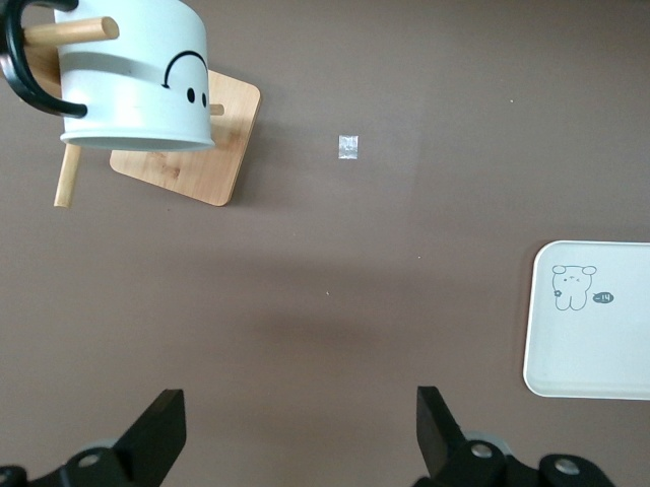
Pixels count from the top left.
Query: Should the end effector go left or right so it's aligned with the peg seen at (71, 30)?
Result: left
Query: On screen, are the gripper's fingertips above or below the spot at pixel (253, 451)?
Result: above
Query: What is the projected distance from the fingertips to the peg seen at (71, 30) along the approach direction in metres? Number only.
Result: 0.033
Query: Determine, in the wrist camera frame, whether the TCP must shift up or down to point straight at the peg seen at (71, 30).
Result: up
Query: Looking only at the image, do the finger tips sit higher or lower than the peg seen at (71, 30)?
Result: lower
